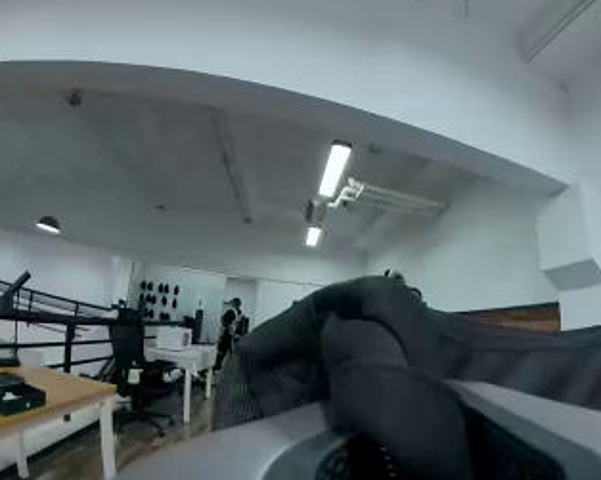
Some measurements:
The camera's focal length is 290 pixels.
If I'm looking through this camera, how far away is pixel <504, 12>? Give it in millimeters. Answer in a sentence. Pixel <504, 12> has a depth from the camera of 1292 millimeters.
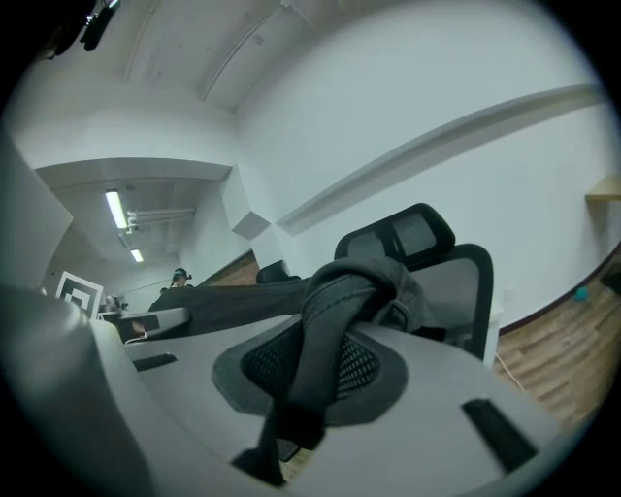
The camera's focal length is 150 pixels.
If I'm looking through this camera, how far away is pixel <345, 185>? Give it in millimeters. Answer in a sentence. Pixel <345, 185> has a depth from the camera of 930 millimeters.
